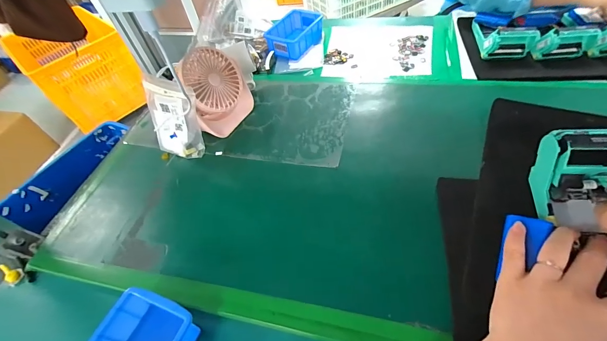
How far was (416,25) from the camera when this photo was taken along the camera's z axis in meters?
0.74

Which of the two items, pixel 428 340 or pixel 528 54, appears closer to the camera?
pixel 428 340

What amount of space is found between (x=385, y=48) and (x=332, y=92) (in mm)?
217

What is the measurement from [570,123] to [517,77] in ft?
0.94

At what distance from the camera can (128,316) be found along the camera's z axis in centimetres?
35.1

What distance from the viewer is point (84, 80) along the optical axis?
1.44 m

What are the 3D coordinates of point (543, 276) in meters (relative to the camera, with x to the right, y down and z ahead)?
(0.198, 0.087, 0.240)

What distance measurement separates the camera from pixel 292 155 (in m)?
0.50

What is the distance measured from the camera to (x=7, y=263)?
42.6 cm

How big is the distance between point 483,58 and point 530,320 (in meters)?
0.54

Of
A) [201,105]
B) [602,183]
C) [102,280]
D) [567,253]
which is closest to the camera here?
[567,253]

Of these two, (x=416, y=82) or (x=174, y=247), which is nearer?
(x=174, y=247)

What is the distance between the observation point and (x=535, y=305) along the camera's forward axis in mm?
233

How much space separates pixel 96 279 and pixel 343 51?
2.165 feet

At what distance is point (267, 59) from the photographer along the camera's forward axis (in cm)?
70.5

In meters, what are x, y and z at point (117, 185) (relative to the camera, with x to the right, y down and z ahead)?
(-0.341, 0.027, 0.537)

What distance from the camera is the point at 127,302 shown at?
348 mm

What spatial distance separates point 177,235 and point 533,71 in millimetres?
699

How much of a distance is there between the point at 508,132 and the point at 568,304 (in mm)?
193

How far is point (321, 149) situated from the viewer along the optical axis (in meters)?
0.50

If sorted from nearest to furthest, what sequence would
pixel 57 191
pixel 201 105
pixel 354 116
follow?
pixel 201 105 → pixel 354 116 → pixel 57 191

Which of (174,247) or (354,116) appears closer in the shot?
(174,247)

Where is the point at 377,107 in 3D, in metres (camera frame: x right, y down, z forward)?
(0.138, -0.118, 0.548)
